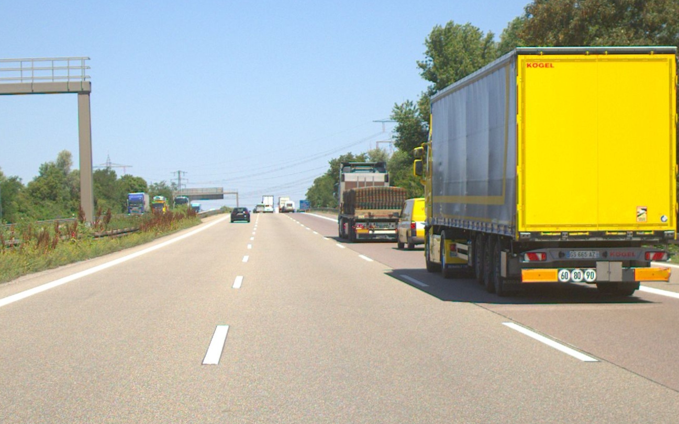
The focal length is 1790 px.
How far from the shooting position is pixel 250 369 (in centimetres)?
1750

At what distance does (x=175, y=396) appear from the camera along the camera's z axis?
14.8m

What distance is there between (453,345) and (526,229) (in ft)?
30.9

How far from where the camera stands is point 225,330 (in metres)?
22.9

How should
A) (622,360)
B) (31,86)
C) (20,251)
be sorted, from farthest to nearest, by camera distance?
(31,86) → (20,251) → (622,360)

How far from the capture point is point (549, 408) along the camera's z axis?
13.8 m

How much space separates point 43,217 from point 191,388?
3722cm

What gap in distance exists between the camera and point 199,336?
71.3ft

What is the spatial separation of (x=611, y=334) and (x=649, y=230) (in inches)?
229

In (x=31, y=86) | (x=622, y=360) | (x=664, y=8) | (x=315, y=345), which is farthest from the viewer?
(x=31, y=86)

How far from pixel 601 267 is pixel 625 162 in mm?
2317

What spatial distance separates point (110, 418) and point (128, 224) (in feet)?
205

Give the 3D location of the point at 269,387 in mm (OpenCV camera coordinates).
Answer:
(-602, 1505, 15470)

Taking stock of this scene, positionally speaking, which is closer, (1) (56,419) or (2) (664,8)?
(1) (56,419)

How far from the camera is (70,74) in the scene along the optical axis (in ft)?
247

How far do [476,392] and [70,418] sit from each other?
142 inches

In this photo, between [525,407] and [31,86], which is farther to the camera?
[31,86]

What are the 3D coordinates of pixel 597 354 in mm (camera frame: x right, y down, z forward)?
(2702, 1484, 18845)

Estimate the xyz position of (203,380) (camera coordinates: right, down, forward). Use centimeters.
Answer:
(-121, 150, 1607)

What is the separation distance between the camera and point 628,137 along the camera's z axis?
27.3 m

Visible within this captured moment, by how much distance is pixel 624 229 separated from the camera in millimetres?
27446

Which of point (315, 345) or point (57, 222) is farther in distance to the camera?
point (57, 222)

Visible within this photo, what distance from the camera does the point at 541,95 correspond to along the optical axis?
27.3 metres
